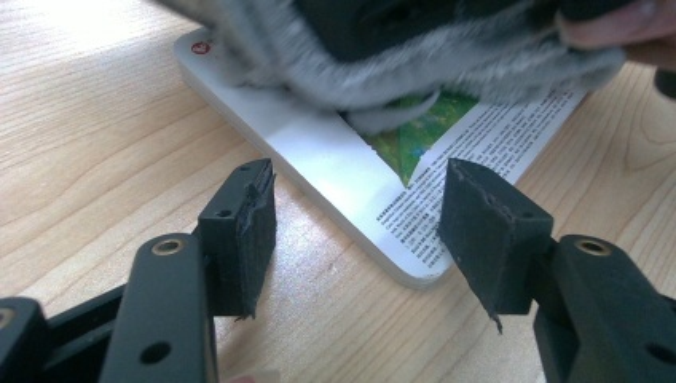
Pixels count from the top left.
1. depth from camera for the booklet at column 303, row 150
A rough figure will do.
It's 4 inches away.
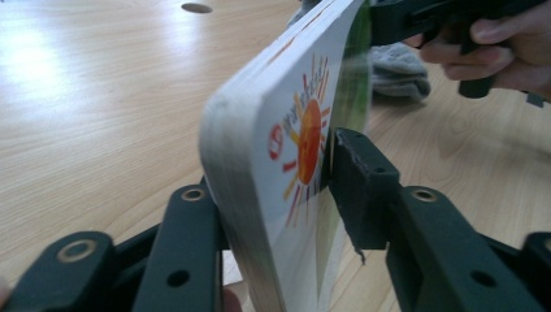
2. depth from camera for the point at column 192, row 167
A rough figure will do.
It's 8 inches away.
